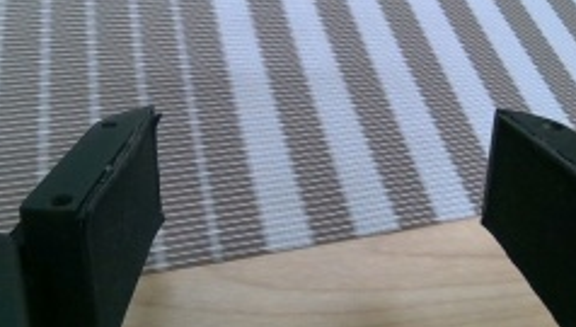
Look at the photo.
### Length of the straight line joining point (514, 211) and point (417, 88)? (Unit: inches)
It comes to 3.0 in.

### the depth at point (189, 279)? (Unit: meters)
Point (189, 279) sits about 0.121 m away.

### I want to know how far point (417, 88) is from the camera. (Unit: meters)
Somewhere near 0.160 m.

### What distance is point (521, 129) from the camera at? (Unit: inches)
Close to 3.5 in.

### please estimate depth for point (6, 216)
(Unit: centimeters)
Somewhere near 12.1 cm.

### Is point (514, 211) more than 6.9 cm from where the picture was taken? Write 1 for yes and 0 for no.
1

